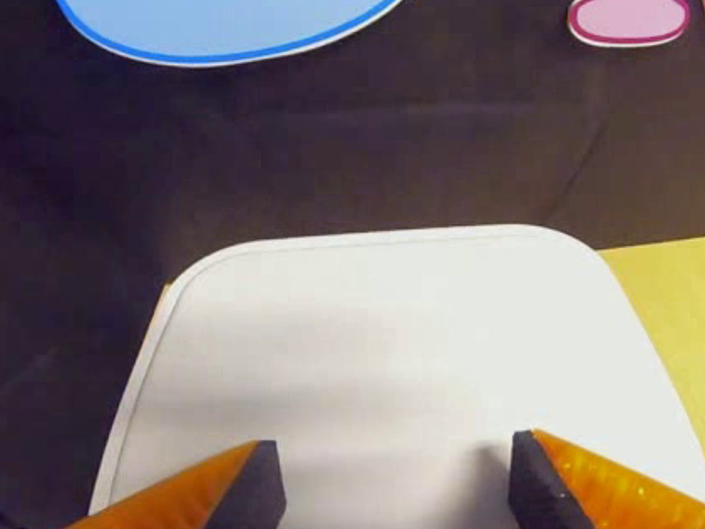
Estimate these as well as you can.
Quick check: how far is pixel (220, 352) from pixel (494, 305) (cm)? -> 12 cm
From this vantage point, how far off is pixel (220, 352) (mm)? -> 218 mm
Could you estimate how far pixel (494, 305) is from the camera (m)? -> 0.22 m
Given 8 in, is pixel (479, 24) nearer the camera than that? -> nope
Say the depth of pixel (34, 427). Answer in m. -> 0.65 m
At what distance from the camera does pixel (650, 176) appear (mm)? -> 519 mm
